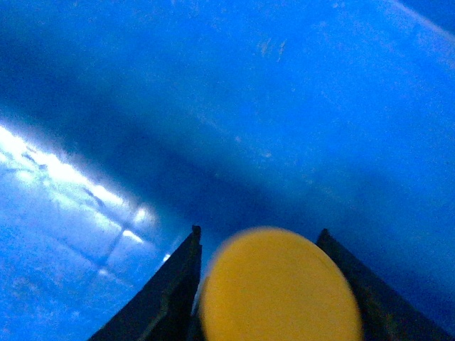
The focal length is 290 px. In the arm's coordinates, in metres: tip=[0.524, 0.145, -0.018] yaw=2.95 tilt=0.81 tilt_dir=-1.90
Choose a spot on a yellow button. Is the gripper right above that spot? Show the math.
Yellow button: at (281, 291)
Where the gripper would land: (257, 241)
Offset right in the picture ≈ -0.003 m
Offset up in the picture ≈ -0.013 m
Picture right, in the arm's axes = (cos(yaw), sin(yaw)) = (cos(2.95), sin(2.95)) = (-0.982, 0.190)
Picture up, in the arm's axes = (-sin(yaw), cos(yaw)) = (-0.190, -0.982)
Move = offset right * picture right + offset up * picture up = -0.003 * (-0.982, 0.190) + (-0.013) * (-0.190, -0.982) = (0.005, 0.012) m
New position = tip + move = (0.524, 0.145) + (0.005, 0.012) = (0.529, 0.157) m
Length of the move = sqrt(0.005^2 + 0.012^2) = 0.013 m
Lined up (within 0.02 m)? 0.013 < 0.02, so yes
